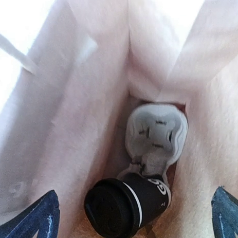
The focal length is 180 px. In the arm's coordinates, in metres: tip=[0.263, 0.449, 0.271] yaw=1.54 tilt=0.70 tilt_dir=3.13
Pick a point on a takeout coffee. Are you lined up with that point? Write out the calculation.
Takeout coffee: at (128, 202)
Spot straight below the gripper: (137, 174)
Gap right in the image: about -0.009 m
Gap up in the image: about -0.025 m
Image right, in the arm's axes = (cos(yaw), sin(yaw)) = (cos(1.54), sin(1.54)) = (0.031, 1.000)
Image up, in the arm's axes = (-sin(yaw), cos(yaw)) = (-1.000, 0.031)
Move = gap right * image right + gap up * image up = -0.009 * (0.031, 1.000) + (-0.025) * (-1.000, 0.031) = (0.025, -0.010) m
Target = tip + move = (0.263, 0.449) + (0.025, -0.010) = (0.288, 0.439) m
Length of the move = sqrt(0.025^2 + (-0.010)^2) = 0.027 m
Lined up (within 0.02 m)? 0.027 >= 0.02, so no
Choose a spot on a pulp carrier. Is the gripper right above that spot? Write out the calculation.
Pulp carrier: at (156, 136)
Spot straight below the gripper: (137, 174)
Gap right in the image: about 0.034 m
Gap up in the image: about 0.063 m
Image right, in the arm's axes = (cos(yaw), sin(yaw)) = (cos(1.54), sin(1.54)) = (0.031, 1.000)
Image up, in the arm's axes = (-sin(yaw), cos(yaw)) = (-1.000, 0.031)
Move = gap right * image right + gap up * image up = 0.034 * (0.031, 1.000) + 0.063 * (-1.000, 0.031) = (-0.062, 0.036) m
Target = tip + move = (0.263, 0.449) + (-0.062, 0.036) = (0.201, 0.485) m
Length of the move = sqrt((-0.062)^2 + 0.036^2) = 0.072 m
Lined up (within 0.02 m)? 0.072 >= 0.02, so no
